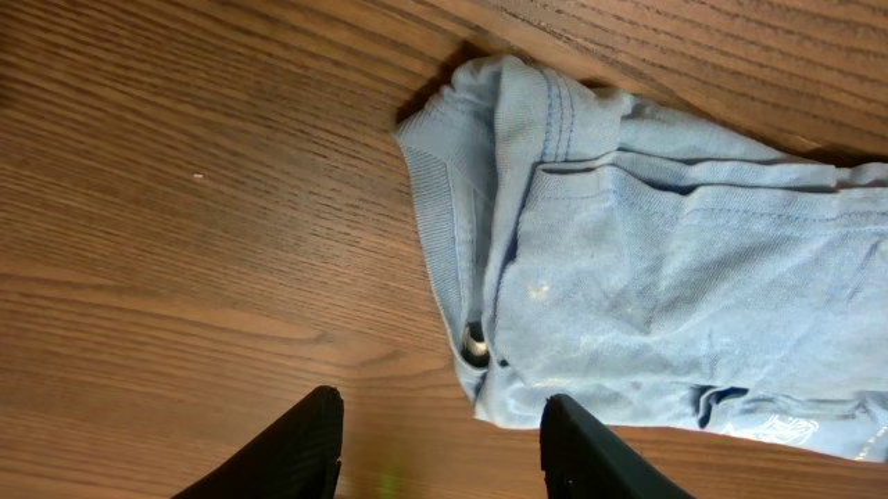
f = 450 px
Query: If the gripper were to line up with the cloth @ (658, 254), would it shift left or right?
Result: Right.
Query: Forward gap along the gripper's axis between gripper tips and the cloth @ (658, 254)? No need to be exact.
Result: 0.09 m.
